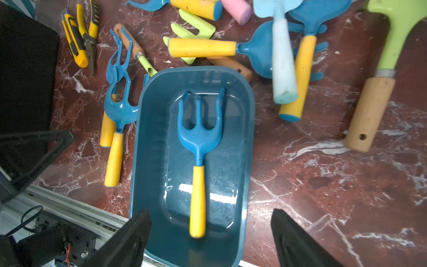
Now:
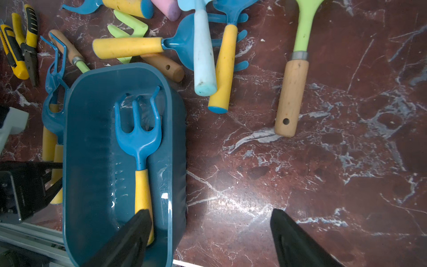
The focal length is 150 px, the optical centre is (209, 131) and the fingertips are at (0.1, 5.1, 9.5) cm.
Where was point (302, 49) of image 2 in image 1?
[389, 67]
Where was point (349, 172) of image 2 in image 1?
[422, 194]
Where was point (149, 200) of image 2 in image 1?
[204, 195]
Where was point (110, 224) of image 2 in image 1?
[162, 212]
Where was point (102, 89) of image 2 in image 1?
[171, 85]
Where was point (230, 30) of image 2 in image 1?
[310, 41]
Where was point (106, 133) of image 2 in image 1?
[163, 127]
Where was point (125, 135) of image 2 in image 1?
[186, 131]
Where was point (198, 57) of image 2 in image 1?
[281, 65]
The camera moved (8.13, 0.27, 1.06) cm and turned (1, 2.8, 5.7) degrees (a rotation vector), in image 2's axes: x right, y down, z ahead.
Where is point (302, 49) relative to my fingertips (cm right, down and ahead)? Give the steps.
Same point in image 1: (389, 67)
Lens distortion: small
Without the rotation = (389, 67) rotated by (-1, -2.8, -5.7) degrees = (364, 57)
Parallax in x = 364 - 302 = 62 px
Pixels from centre = 364 - 209 = 155 px
Depth = (focal length * move right - pixels from centre * move ahead) / parallax = (150 * 8.13 - 155 * 1.06) / 62 = (1219.5 - 164.3) / 62 = 1055.2 / 62 = 17.0 cm
Right of the camera ~ 10.5 cm
Down from the camera ~ -8.6 cm
From the fingertips = (right, down, depth) - fingertips = (10.5, -8.6, 17.0) - (0.1, 5.1, 9.5) = (10.4, -13.7, 7.5) cm
Would closing now pinch that exact spot? no
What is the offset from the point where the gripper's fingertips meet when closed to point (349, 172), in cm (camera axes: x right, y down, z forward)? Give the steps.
Same point in image 1: (422, 194)
Lens distortion: small
Without the rotation = (422, 194) rotated by (-1, -2.8, -5.7) degrees = (407, 173)
Parallax in x = 407 - 349 = 58 px
Pixels from centre = 407 - 209 = 198 px
Depth = (focal length * move right - pixels from centre * move ahead) / parallax = (150 * 8.13 - 198 * 1.06) / 58 = (1219.5 - 209.88) / 58 = 1009.62 / 58 = 17.4 cm
Right of the camera ~ 16.3 cm
Down from the camera ~ 4.5 cm
From the fingertips = (right, down, depth) - fingertips = (16.3, 4.5, 17.4) - (0.1, 5.1, 9.5) = (16.2, -0.6, 7.9) cm
Would closing now pinch that exact spot? no
